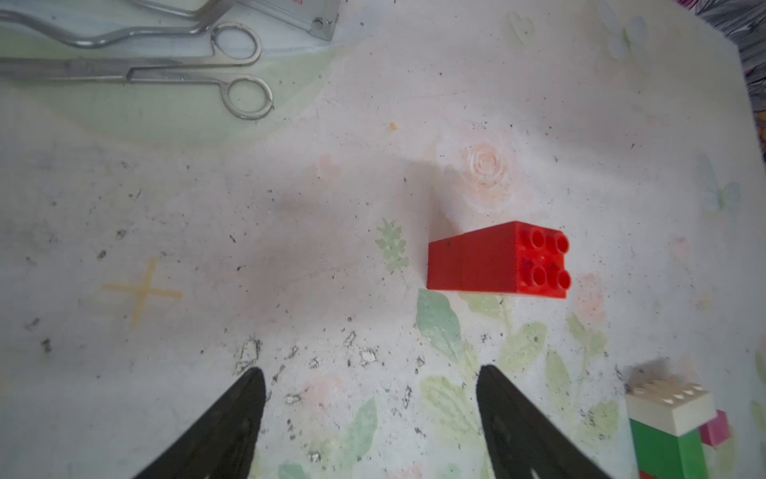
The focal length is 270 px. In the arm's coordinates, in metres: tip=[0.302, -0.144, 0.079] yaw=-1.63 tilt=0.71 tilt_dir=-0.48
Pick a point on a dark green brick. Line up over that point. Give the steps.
Dark green brick: at (671, 458)
Where the gripper would land: (335, 340)
Offset right in the picture: about 0.270 m
Offset up in the picture: about -0.097 m
Picture right, in the arm's axes = (cos(yaw), sin(yaw)) = (cos(-1.63), sin(-1.63)) = (-0.059, -0.998)
Picture up, in the arm's axes = (-sin(yaw), cos(yaw)) = (0.998, -0.059)
Move = offset right * picture right + offset up * picture up = 0.270 * (-0.059, -0.998) + (-0.097) * (0.998, -0.059) = (-0.113, -0.264) m
Target = tip + move = (0.302, -0.144) + (-0.113, -0.264) = (0.189, -0.408) m
Length of the move = sqrt((-0.113)^2 + (-0.264)^2) = 0.287 m
Lined up before the move (within 0.02 m)? 0.287 >= 0.02, so no
